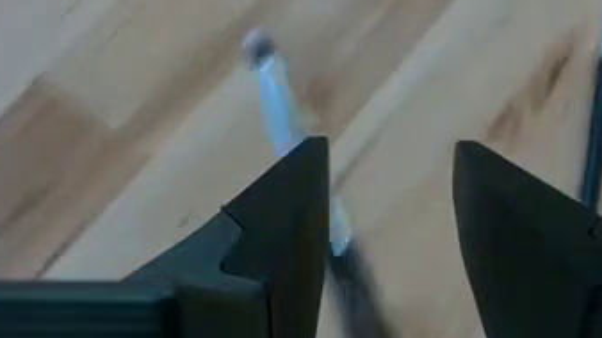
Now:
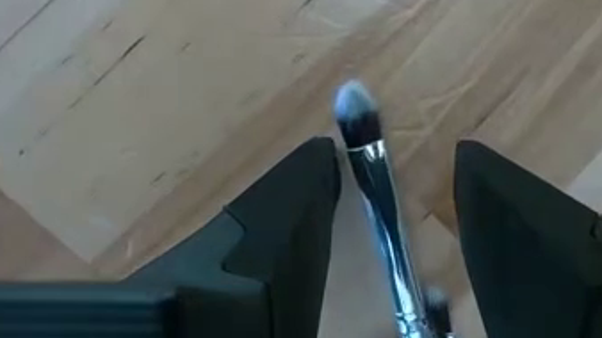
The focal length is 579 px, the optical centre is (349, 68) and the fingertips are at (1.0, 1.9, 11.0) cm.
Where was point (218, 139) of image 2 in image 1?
[186, 60]
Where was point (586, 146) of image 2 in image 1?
[397, 55]
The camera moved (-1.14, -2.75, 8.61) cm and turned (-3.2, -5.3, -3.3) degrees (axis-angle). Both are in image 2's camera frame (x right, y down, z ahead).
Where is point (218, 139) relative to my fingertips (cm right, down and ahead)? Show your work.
Match in image 1: (186, 60)
Lens distortion: small
Corrected for the turn = (186, 60) rotated by (3.2, 5.3, 3.3) degrees = (244, 20)
Parallax in y = 20 - 139 = -119 px
Pixels from centre = 20 - 68 = -48 px
Depth = (focal length × move down - pixels from centre × move ahead) / parallax = (579 × (-2.75) - (-48) × 8.61) / (-119) = (-1592.25 - (-413.28)) / (-119) = -1178.97 / (-119) = 9.9 cm
Right of the camera = (x - centre x) × depth / focal length = (218 - 349) × 9.9 / 579 = -2.2 cm
Down from the camera = (y - centre y) × depth / focal length = (139 - 68) × 9.9 / 579 = 1.2 cm
Offset = (right, down, depth) - fingertips = (-2.2, 1.2, 9.9) - (1.0, 1.9, 11.0) = (-3.2, -0.7, -1.1) cm
Between the fingers? maybe
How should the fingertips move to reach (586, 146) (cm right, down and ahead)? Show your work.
Match in image 1: (397, 55)
Lens distortion: small
Corrected for the turn = (397, 55) rotated by (3.2, 5.3, 3.3) degrees = (453, 27)
Parallax in x = 453 - 586 = -133 px
Pixels from centre = 453 - 349 = 104 px
Depth = (focal length × move right - pixels from centre × move ahead) / parallax = (579 × (-1.14) - 104 × 8.61) / (-133) = (-660.06 - 895.44) / (-133) = -1555.5 / (-133) = 11.7 cm
Right of the camera = (x - centre x) × depth / focal length = (586 - 349) × 11.7 / 579 = 4.8 cm
Down from the camera = (y - centre y) × depth / focal length = (146 - 68) × 11.7 / 579 = 1.6 cm
Offset = (right, down, depth) - fingertips = (4.8, 1.6, 11.7) - (1.0, 1.9, 11.0) = (3.8, -0.3, 0.7) cm
Between the fingers? maybe
